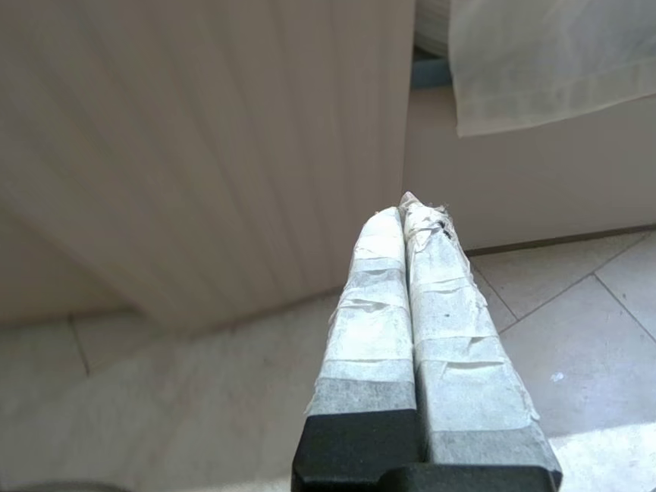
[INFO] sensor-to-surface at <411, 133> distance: 62 centimetres
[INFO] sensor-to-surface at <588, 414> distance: 83 centimetres
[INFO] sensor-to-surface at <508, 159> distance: 70 centimetres
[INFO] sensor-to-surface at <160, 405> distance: 90 centimetres
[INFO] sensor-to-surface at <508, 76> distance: 61 centimetres
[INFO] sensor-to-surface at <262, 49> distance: 45 centimetres
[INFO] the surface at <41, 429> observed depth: 90 centimetres
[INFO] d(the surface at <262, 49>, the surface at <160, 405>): 69 centimetres
